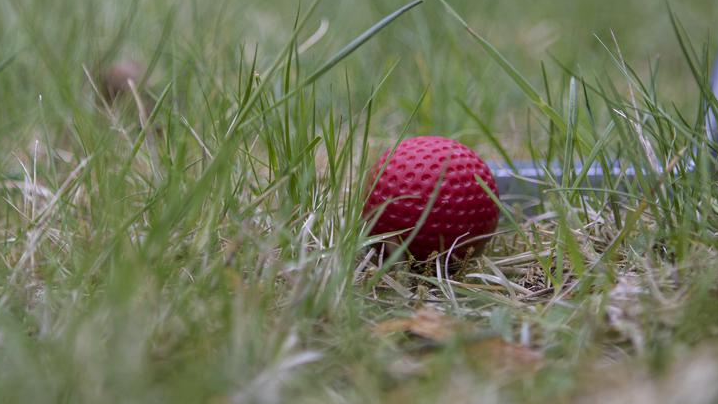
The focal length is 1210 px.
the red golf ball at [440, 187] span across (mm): 41
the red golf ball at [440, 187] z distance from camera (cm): 36
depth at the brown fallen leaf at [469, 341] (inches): 13
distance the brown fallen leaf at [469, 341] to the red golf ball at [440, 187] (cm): 5
